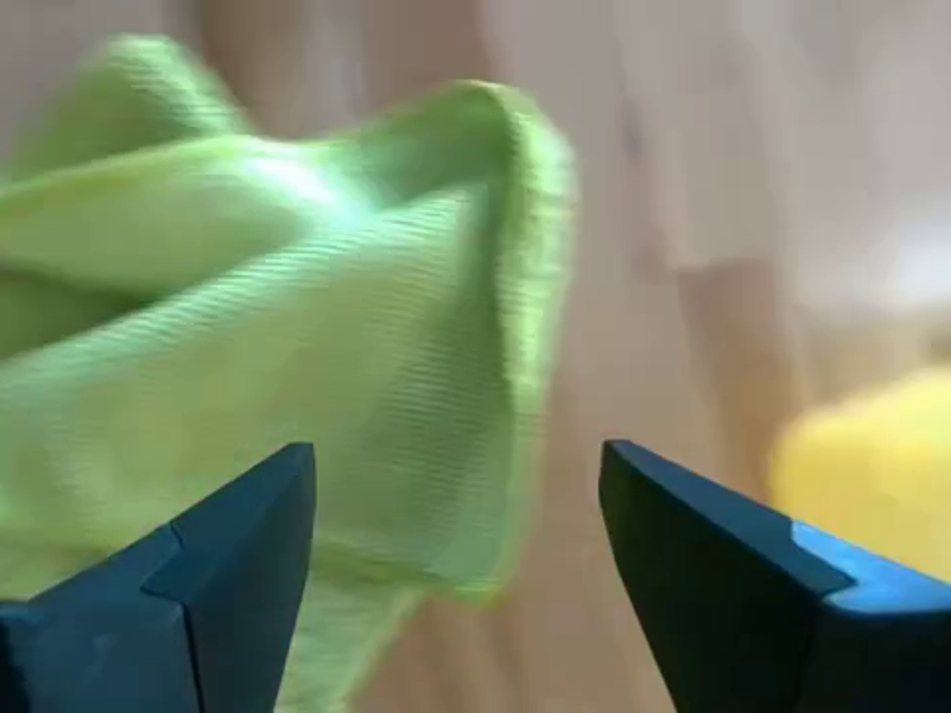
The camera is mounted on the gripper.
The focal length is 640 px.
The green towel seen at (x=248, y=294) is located 0.067 meters from the end effector's fingertips.
